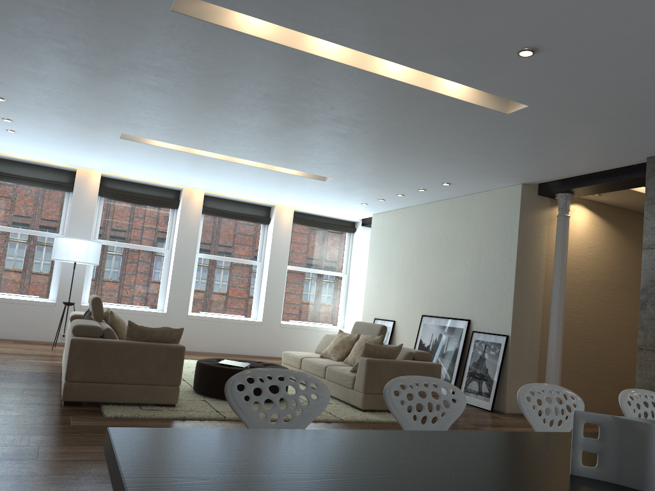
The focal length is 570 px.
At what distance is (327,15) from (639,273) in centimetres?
684

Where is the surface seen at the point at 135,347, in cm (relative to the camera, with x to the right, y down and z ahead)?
(-174, 93, 516)

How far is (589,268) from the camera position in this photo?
7.97m

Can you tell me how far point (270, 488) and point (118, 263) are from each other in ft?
32.7

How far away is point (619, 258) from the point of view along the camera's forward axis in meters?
8.24

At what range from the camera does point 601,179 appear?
674 centimetres

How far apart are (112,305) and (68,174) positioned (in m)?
2.47

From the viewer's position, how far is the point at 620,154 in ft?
19.4

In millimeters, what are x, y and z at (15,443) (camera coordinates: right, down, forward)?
(-2030, 1289, 3692)

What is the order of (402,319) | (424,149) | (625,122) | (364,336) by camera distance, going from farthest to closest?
1. (402,319)
2. (364,336)
3. (424,149)
4. (625,122)

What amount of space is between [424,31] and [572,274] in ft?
17.0

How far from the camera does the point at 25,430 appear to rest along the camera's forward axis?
4.02 meters

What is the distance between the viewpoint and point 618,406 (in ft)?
26.5

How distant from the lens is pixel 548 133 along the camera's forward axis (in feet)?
18.1

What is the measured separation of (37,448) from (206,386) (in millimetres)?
2419

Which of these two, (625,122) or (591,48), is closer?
(591,48)

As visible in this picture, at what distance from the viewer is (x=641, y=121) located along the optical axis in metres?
4.95

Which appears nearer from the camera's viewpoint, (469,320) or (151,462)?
(151,462)

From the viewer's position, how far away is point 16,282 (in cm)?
967

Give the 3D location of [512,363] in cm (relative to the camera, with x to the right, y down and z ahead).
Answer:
(238, 152, 730)

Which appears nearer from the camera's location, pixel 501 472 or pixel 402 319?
pixel 501 472

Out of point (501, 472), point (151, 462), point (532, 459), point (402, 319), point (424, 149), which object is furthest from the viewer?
point (402, 319)

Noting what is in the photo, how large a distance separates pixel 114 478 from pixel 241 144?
6.21 meters
